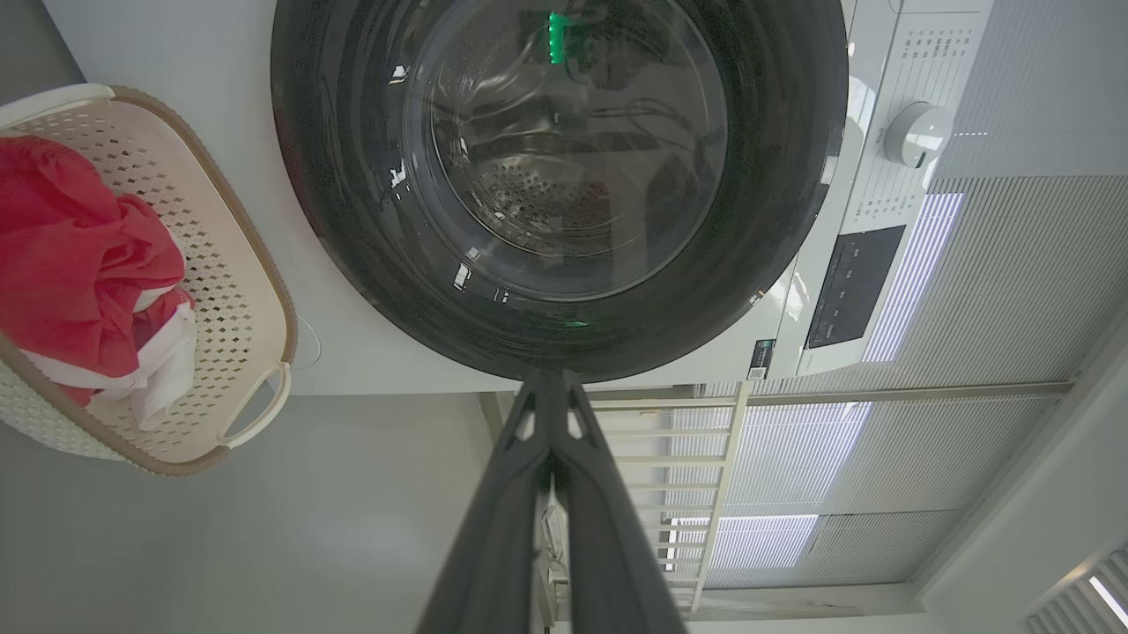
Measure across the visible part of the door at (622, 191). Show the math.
Physical size ≈ 45.7 cm
Endpoints: (294, 191), (819, 191)
Apparent size = 819 − 294 = 525 px
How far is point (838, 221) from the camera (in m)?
0.43
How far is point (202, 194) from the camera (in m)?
0.41
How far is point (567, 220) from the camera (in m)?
0.47
